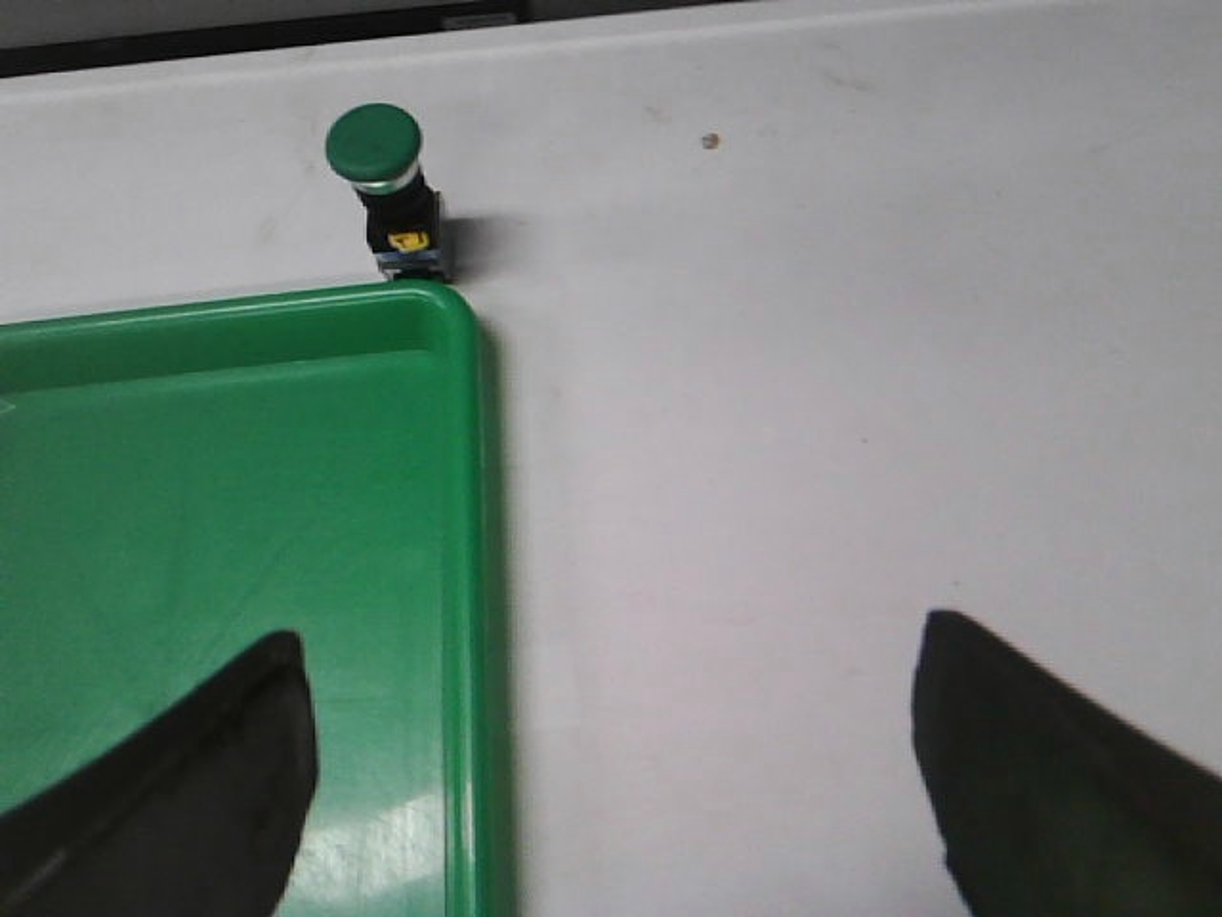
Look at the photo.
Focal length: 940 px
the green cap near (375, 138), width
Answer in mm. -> roughly 36 millimeters
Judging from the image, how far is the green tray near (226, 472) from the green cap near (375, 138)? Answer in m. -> roughly 0.149 meters
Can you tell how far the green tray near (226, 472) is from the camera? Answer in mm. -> roughly 390 millimeters
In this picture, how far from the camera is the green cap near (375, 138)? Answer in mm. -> roughly 365 millimeters
